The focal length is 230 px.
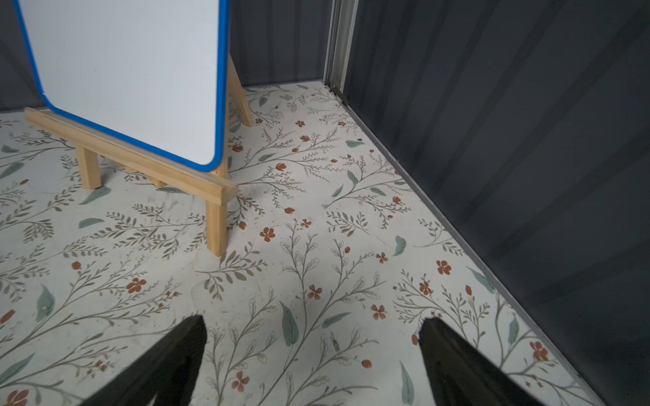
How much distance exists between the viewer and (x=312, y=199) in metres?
0.306

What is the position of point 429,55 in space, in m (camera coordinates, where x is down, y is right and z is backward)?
(-0.195, 0.168, -0.332)

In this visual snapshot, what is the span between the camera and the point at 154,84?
180mm

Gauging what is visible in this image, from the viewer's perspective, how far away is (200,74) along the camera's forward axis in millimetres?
166

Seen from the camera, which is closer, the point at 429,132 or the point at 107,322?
the point at 107,322

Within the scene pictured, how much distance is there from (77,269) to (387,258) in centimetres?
31.6

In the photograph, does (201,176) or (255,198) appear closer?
(201,176)

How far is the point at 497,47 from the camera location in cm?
25.0

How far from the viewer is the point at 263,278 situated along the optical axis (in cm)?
23.3

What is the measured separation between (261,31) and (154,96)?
0.315m

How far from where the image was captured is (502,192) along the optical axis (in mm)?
270

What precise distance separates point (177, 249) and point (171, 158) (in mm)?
96

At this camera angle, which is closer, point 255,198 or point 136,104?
point 136,104

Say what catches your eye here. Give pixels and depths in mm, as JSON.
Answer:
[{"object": "whiteboard", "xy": [122, 70], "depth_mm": 185}]

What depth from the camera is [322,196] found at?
0.312 m

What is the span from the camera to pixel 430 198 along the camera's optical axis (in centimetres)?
38.1

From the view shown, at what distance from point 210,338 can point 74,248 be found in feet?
0.569

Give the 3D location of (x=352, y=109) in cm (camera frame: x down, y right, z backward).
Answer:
(-20.3, 9.2, -55.5)
